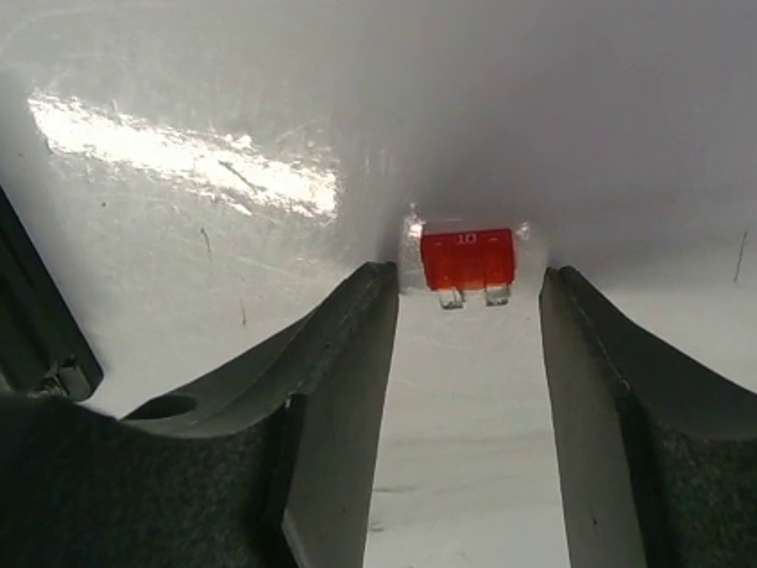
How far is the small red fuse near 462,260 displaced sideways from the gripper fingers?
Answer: Something like 2 mm to the right.
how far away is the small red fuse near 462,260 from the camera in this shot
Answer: Approximately 146 mm.
